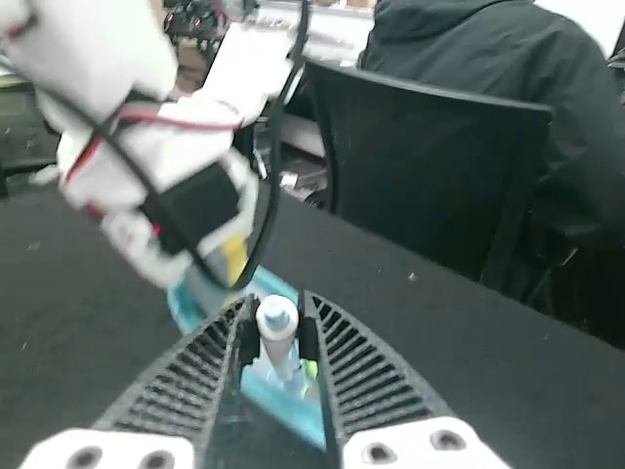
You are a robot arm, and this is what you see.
### Which of these is closer to the viewer: the surface at x=340, y=260 or the pale blue pen located at x=276, y=337? Format: JSON
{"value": "pale blue pen located at x=276, y=337"}

### What is the distance between the camera and the surface at x=99, y=336, in cm? A rough figure will do. Format: JSON
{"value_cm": 35}

### Taking 110 cm as the threshold, is the dark chair located at x=431, y=166 beyond it from the camera? Format: JSON
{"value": false}

### Any idea how far the pale blue pen located at x=276, y=337 is from the dark chair located at x=431, y=166, in cm? A rough figure will do. Format: JSON
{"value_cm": 62}

